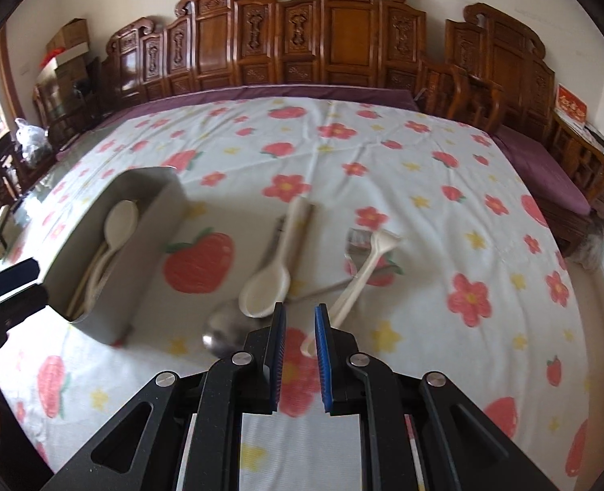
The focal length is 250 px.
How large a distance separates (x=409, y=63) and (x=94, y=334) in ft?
4.346

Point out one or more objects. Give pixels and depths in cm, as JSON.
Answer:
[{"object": "flowered cloth", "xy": [422, 180], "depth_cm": 31.2}, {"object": "metal fork", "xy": [355, 240], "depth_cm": 24.6}, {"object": "steel ladle", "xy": [225, 333], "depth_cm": 18.8}, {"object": "cream spoon", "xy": [267, 289], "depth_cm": 20.1}]

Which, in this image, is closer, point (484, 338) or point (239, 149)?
point (484, 338)

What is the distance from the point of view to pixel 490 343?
0.166 m

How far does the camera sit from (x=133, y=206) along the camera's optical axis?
0.258m

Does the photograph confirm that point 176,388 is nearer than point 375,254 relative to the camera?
Yes

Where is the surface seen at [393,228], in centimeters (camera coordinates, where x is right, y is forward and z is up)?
(9.8, 25.5, 1.8)

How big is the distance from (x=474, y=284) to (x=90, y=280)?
1.376 ft

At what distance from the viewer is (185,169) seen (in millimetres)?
350

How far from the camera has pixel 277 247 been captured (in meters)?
0.244

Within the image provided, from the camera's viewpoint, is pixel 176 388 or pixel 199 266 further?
pixel 199 266

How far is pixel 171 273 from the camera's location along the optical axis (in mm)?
228

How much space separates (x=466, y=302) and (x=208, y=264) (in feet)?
0.836

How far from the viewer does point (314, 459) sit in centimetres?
12.5

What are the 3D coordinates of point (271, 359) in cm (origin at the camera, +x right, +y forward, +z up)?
(-1.1, 8.1, -4.0)

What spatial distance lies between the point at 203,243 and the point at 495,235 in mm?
351

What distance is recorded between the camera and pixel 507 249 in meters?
0.231

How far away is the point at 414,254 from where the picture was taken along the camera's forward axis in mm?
232
